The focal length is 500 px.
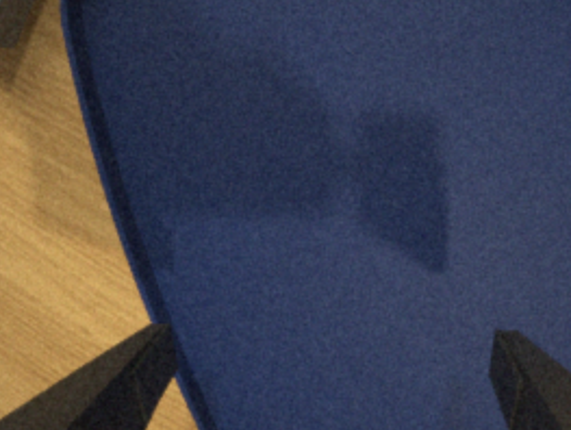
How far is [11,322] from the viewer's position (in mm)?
215

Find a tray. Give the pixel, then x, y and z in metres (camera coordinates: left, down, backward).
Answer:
(370, 176), at (-0.029, -0.013, -0.172)

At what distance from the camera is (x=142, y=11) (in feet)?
0.560

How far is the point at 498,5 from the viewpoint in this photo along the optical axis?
0.495 ft

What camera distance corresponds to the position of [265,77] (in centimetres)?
16.9

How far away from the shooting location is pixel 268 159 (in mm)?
176

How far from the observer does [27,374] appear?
222 mm

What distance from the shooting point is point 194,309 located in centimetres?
19.4

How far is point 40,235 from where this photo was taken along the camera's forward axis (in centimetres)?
20.1
